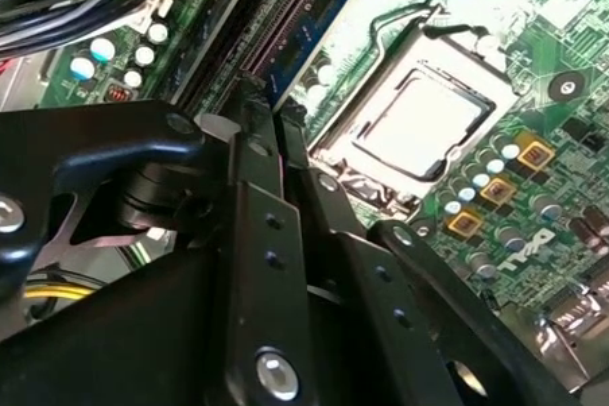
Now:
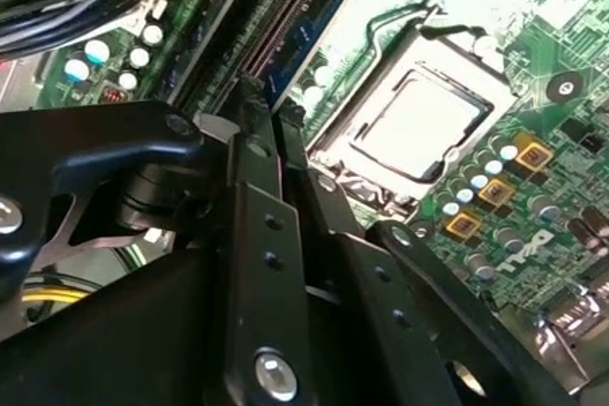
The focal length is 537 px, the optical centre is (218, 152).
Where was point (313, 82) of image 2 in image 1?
[316, 81]
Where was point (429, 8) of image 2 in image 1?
[431, 8]
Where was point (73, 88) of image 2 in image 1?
[78, 86]
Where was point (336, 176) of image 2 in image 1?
[338, 174]
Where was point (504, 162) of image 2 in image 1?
[506, 161]
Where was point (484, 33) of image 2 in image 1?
[486, 32]
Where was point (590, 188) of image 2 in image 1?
[592, 187]
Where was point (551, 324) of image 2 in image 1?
[552, 323]
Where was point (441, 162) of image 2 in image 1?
[443, 161]
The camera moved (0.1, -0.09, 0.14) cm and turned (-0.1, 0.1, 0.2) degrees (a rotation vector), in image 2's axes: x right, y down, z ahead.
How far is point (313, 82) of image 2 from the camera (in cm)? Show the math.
Match in image 1: (316, 81)
Lens distortion: small
With the camera's turn undone = (316, 81) rotated by (0.1, -0.1, -0.2) degrees = (315, 80)
Disparity in x = 315 − 313 = 2 px, too small to triangulate
Depth by eye ≈ 17.8 cm
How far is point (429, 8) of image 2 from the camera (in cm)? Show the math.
Match in image 1: (431, 8)
Lens distortion: small
With the camera's turn undone = (431, 8) rotated by (0.1, -0.1, -0.2) degrees = (430, 6)
Disparity in y = 6 − 8 = -2 px, too small to triangulate
Depth by eye ≈ 16.5 cm
